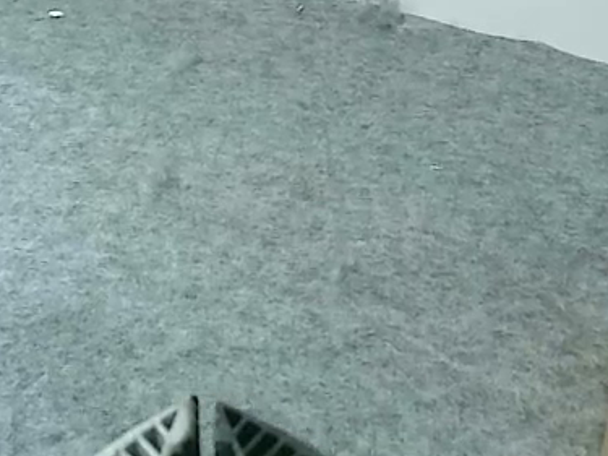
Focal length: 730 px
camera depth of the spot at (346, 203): 380 mm.
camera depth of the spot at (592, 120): 453 mm.
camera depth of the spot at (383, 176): 400 mm.
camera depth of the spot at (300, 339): 309 mm.
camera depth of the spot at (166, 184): 384 mm.
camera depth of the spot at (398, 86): 471 mm.
